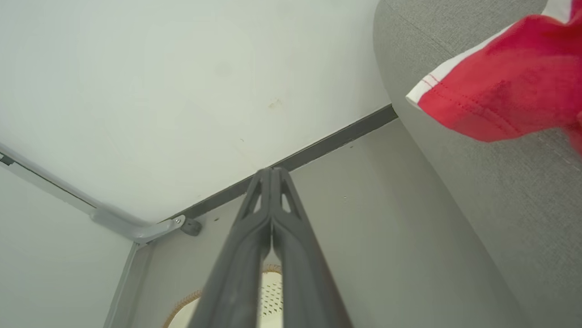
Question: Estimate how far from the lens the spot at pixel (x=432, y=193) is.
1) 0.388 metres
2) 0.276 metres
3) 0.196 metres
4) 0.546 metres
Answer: 4) 0.546 metres

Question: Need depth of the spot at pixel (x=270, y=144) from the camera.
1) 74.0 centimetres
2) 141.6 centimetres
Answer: 1) 74.0 centimetres

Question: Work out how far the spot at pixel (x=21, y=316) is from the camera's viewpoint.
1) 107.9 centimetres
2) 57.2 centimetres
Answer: 2) 57.2 centimetres

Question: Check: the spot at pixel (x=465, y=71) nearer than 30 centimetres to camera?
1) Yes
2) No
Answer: 1) Yes

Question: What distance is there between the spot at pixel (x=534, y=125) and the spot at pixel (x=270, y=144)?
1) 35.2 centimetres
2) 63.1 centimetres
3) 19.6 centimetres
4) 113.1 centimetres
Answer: 2) 63.1 centimetres

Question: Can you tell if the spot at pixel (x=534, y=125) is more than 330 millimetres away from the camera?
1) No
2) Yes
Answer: 1) No

